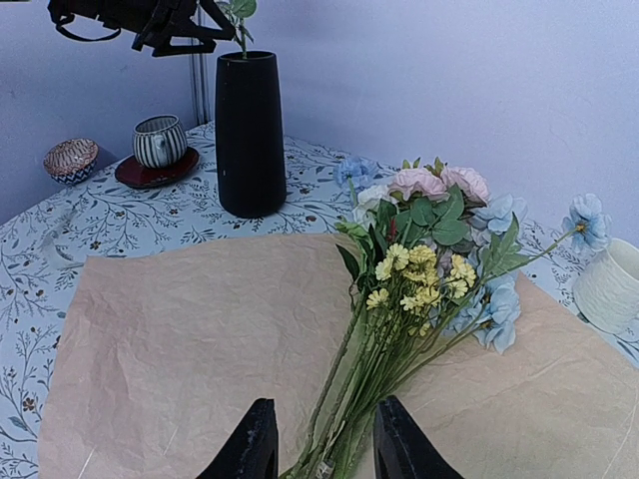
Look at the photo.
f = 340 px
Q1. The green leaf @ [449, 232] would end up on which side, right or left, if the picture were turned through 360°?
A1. right

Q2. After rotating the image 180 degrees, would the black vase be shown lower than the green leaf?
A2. yes

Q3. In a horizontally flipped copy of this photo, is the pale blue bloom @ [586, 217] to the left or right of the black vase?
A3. left

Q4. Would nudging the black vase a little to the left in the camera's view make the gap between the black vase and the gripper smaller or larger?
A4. larger

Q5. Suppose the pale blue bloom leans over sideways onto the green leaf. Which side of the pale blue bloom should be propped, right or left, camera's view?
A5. left

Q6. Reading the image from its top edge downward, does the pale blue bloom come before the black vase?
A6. no

